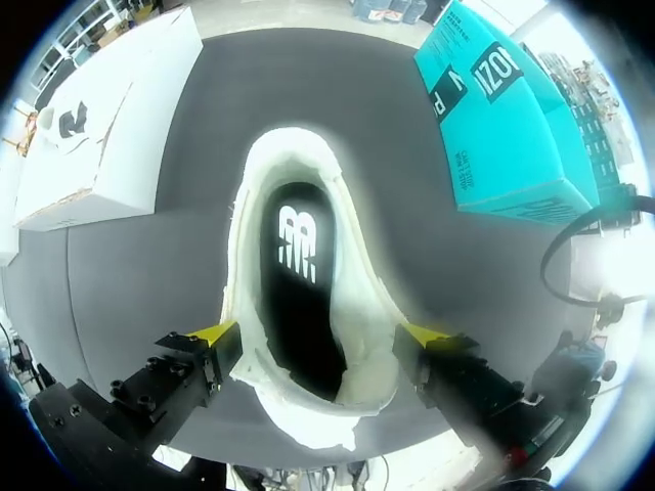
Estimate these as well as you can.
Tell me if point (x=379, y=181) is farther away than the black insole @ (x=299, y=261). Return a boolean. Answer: True
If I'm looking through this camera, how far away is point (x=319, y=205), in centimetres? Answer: 16.7 centimetres
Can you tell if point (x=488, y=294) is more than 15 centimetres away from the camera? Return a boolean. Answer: True
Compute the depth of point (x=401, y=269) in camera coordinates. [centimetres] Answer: 22.0 centimetres
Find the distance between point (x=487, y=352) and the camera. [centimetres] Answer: 24.0 centimetres
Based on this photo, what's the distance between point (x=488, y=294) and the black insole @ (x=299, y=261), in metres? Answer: 0.276 metres
